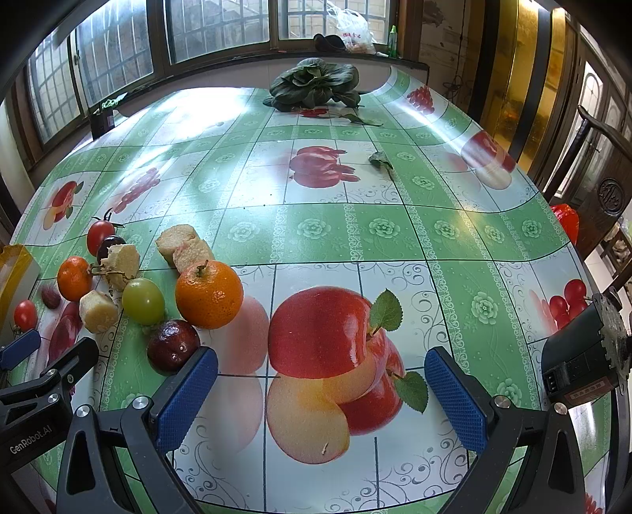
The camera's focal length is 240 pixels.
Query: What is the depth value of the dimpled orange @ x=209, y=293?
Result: The dimpled orange @ x=209, y=293 sits about 104 millimeters away.
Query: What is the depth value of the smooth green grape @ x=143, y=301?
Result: The smooth green grape @ x=143, y=301 sits about 109 millimeters away.
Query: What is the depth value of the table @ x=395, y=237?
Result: The table @ x=395, y=237 sits about 162 millimeters away.
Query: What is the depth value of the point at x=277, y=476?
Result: The point at x=277, y=476 sits about 81 millimeters away.
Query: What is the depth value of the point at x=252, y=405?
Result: The point at x=252, y=405 sits about 100 millimeters away.
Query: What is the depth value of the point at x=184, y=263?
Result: The point at x=184, y=263 sits about 129 millimeters away.
